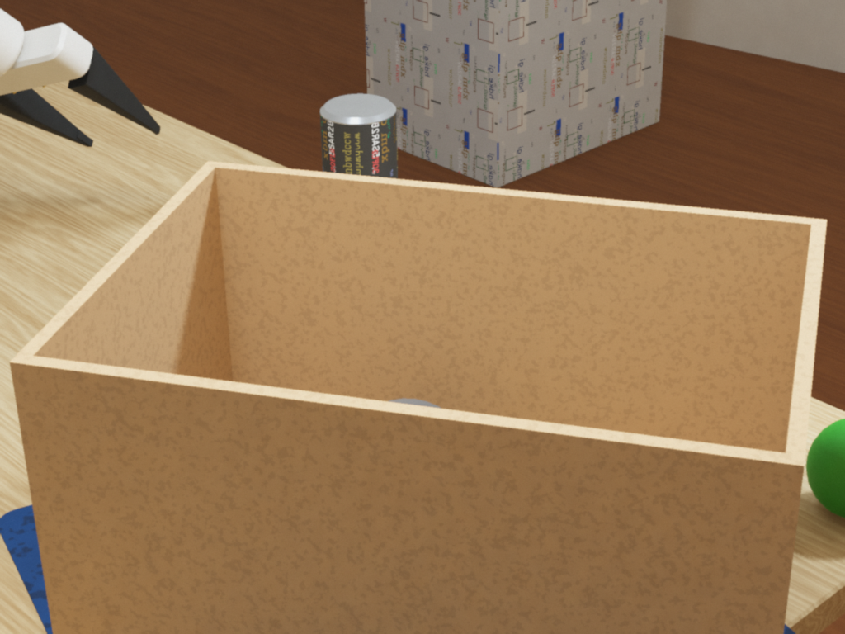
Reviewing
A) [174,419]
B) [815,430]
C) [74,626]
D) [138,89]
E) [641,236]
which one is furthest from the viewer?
[138,89]

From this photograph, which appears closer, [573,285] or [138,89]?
[573,285]

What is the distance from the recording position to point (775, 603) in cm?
71.4

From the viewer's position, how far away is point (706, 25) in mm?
3927

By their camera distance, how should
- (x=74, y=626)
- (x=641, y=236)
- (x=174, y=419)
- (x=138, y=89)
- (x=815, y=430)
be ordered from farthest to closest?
(x=138, y=89) → (x=815, y=430) → (x=641, y=236) → (x=74, y=626) → (x=174, y=419)

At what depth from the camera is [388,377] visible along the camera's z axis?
1016mm

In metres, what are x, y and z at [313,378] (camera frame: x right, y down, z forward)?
(-0.072, 0.041, 1.031)

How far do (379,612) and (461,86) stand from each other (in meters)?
2.438

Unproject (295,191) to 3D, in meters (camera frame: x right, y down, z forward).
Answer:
(-0.079, -0.078, 0.969)

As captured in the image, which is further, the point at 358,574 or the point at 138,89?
the point at 138,89

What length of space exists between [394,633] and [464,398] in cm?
25.3

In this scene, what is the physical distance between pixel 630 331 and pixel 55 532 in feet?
1.192

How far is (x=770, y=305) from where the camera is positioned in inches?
36.28

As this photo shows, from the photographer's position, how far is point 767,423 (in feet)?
3.147

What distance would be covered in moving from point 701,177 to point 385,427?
8.431 ft

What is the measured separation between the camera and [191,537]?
0.786 m

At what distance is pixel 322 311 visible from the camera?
1.005m

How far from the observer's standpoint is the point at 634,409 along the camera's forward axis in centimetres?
97.9

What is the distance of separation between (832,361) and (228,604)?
1899 millimetres

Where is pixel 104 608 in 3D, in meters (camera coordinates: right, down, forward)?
(-0.168, 0.154, 0.826)

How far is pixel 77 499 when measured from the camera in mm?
794

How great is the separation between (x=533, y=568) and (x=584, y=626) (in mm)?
39
